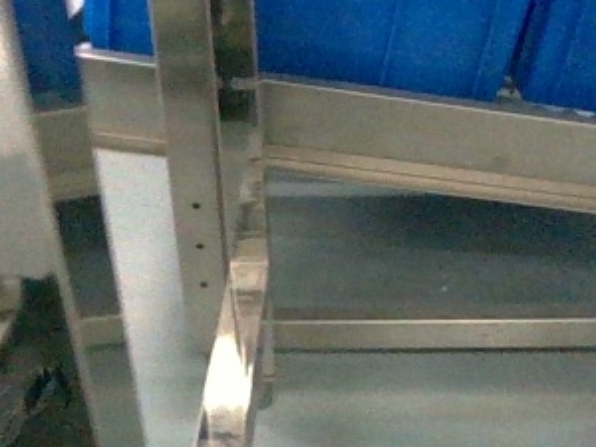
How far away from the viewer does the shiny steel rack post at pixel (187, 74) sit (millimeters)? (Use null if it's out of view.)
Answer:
around 724 millimeters
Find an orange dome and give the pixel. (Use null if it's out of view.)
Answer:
null
